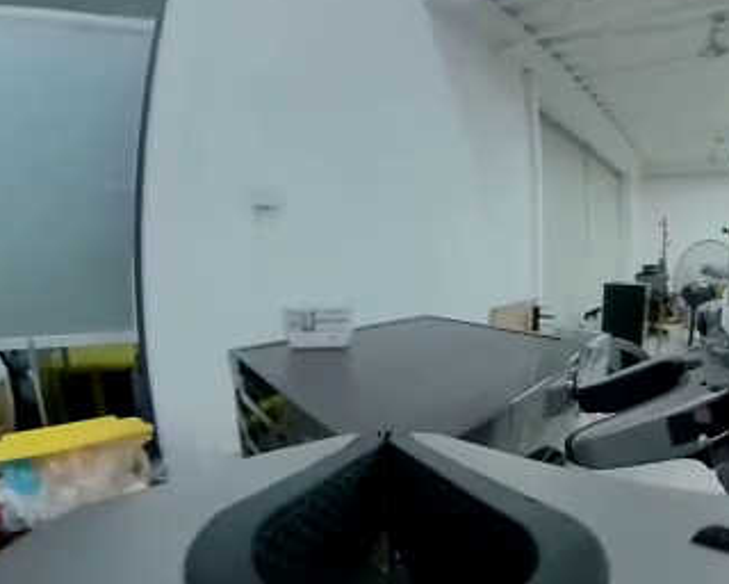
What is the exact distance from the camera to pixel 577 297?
10.800 ft

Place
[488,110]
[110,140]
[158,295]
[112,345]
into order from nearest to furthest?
[158,295], [110,140], [112,345], [488,110]

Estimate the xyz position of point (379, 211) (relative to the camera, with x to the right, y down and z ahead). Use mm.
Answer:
(61, -337, 1400)

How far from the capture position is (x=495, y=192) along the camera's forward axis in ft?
6.324

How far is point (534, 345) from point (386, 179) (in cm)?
97.2

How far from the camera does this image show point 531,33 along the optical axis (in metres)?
1.912

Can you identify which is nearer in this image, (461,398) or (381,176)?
(461,398)

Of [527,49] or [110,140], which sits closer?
[110,140]

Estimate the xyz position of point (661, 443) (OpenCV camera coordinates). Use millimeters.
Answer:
(169, 90, 153)

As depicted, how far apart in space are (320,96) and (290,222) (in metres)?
0.499

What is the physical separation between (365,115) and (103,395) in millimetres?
1679

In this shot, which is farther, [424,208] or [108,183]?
[424,208]

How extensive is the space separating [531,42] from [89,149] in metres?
2.746

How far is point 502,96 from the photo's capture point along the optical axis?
6.325 feet

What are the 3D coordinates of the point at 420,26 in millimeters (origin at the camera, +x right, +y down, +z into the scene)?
(277, -1337, 1436)

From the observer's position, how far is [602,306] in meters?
2.827

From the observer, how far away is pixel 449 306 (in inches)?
68.55

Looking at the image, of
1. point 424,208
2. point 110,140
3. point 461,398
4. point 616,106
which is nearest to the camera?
point 461,398

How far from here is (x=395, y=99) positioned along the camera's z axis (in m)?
1.385

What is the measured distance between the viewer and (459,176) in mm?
1697

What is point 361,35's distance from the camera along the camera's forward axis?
123.9 cm

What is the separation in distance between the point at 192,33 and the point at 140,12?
52.9 cm

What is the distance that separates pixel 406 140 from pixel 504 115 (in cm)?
97.9
